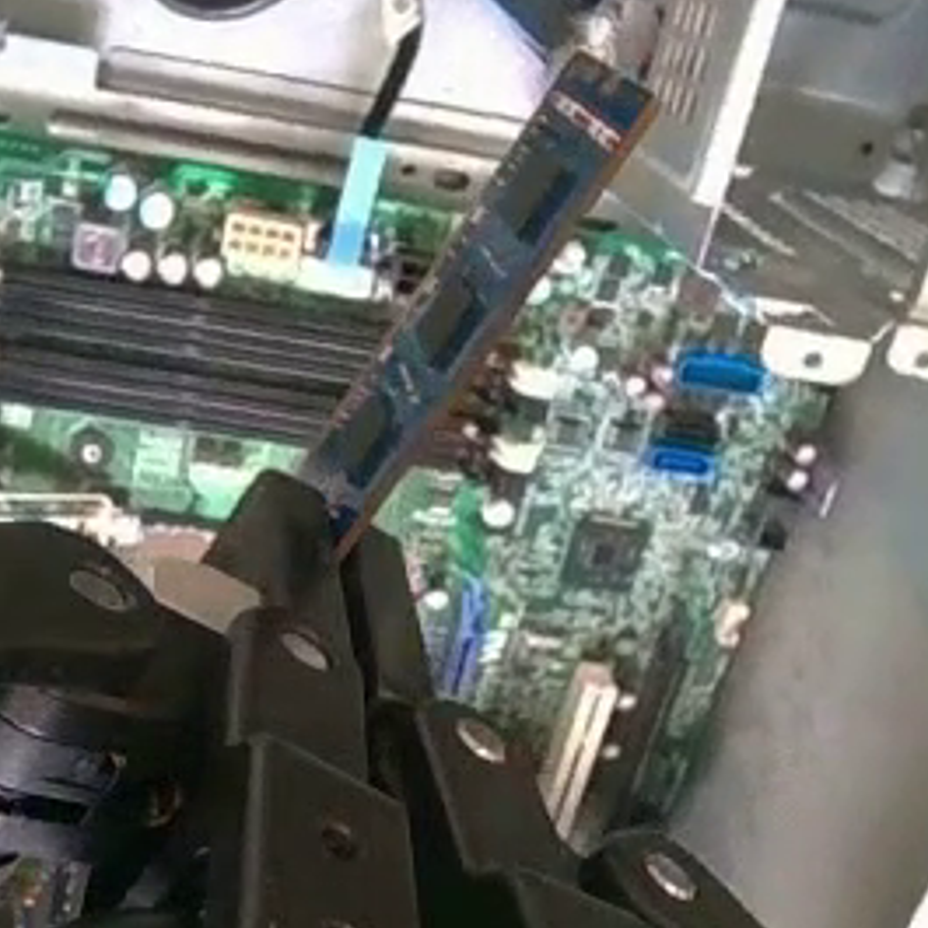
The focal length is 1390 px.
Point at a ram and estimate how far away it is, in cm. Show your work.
Position in the image: (492, 257)
Edges: (337, 497), (619, 75)
Size in pixels = √((619 - 337)² + (497 - 75)²) = 508 px
True size ≈ 5.1 cm
Depth = focal length × true size / size in pixels = 1390 × 5.1 / 508 = 14.0 cm
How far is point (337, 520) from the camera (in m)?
0.153
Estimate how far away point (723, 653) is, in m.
0.408
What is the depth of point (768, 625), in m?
0.396
